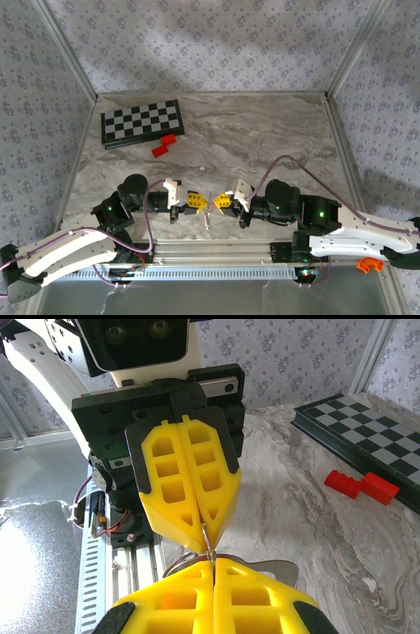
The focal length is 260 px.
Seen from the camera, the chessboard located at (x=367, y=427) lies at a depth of 60.1 cm.
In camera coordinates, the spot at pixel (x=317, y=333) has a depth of 70.2 cm.
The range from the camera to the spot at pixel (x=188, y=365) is 15.3 cm.
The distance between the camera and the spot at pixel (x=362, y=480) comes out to 49.7 cm.
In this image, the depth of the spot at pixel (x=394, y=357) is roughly 73.9 cm.
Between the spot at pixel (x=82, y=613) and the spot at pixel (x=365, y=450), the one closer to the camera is the spot at pixel (x=82, y=613).
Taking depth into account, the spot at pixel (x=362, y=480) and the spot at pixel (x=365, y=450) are 8.3 cm apart.
